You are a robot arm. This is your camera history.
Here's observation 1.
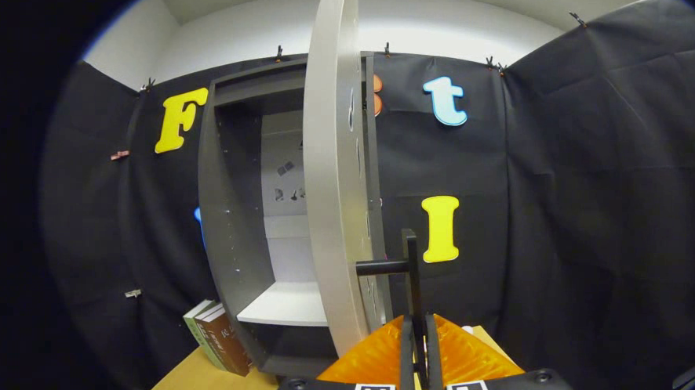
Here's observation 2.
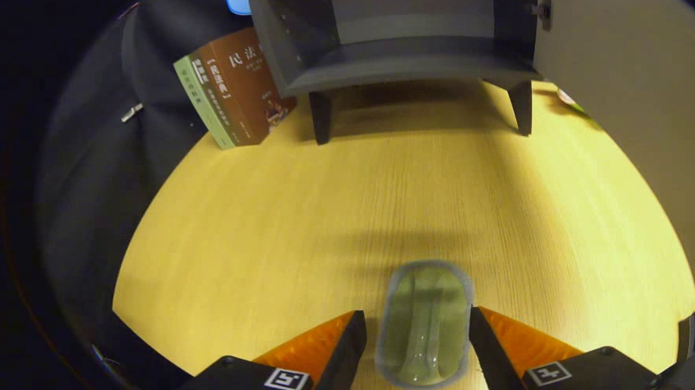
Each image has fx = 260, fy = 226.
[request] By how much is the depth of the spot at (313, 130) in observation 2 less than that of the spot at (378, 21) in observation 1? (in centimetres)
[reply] 68.2 centimetres
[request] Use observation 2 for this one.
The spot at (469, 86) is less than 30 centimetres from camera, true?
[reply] no
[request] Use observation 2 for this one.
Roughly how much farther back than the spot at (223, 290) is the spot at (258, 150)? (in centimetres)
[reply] 19.7 centimetres
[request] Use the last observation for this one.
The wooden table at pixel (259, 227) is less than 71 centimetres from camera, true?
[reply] yes
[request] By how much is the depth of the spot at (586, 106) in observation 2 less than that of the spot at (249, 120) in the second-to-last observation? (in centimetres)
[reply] 54.0 centimetres
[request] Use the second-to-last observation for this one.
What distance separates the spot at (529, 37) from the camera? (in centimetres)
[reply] 105.3 centimetres
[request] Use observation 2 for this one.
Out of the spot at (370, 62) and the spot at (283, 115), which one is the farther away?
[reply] the spot at (283, 115)
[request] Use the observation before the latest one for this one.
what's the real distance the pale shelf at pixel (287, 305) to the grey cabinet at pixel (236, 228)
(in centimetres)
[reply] 24.3 centimetres
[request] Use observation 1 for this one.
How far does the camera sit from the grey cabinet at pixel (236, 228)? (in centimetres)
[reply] 59.4 centimetres
